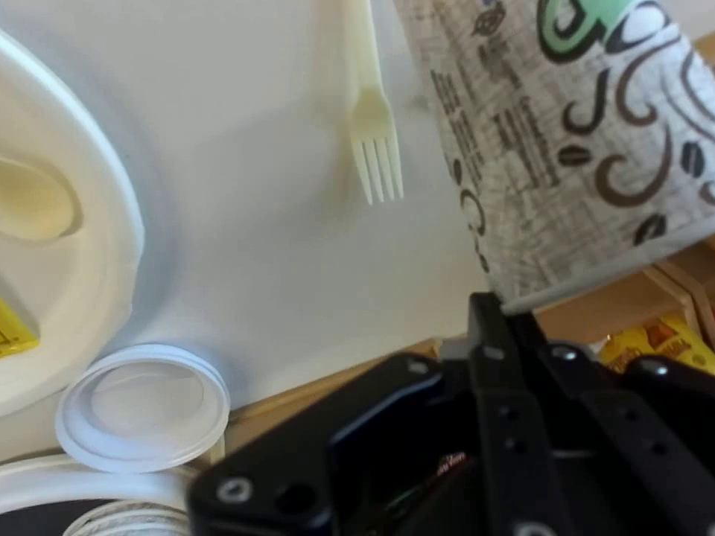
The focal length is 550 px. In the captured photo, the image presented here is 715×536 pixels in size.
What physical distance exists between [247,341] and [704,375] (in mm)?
277

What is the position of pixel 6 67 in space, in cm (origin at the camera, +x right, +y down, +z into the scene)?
(-13.6, -7.8, 22.4)

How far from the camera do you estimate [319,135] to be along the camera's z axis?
0.931 ft

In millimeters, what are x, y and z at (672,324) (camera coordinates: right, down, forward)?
(200, 36, 334)

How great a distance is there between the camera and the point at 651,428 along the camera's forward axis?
90 millimetres

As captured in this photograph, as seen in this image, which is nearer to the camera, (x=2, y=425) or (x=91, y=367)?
(x=91, y=367)

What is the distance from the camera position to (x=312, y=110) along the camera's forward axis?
0.276 metres

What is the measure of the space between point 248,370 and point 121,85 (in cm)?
18.8

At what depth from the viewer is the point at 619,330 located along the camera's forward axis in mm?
336

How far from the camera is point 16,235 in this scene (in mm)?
270

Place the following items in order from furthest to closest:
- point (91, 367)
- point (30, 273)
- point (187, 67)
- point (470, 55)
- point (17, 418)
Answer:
1. point (17, 418)
2. point (91, 367)
3. point (30, 273)
4. point (187, 67)
5. point (470, 55)

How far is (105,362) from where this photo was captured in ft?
1.023

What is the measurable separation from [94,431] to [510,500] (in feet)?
1.053

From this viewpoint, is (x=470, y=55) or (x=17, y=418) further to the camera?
(x=17, y=418)

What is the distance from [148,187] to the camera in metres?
0.279

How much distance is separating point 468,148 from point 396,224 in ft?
0.604

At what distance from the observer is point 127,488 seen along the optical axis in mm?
345

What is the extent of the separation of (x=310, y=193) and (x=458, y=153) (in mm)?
164

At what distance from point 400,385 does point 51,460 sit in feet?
1.033

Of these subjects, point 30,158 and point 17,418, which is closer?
point 30,158

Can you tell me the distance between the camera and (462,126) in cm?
14.3

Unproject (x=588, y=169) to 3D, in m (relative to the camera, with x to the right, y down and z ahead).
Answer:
(0.052, -0.022, 0.119)

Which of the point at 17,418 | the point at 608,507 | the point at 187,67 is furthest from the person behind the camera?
the point at 17,418
